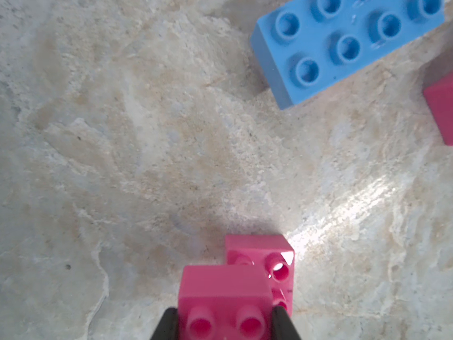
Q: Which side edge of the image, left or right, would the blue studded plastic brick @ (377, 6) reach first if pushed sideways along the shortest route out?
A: right
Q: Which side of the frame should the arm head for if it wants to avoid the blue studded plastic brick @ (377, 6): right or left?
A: left
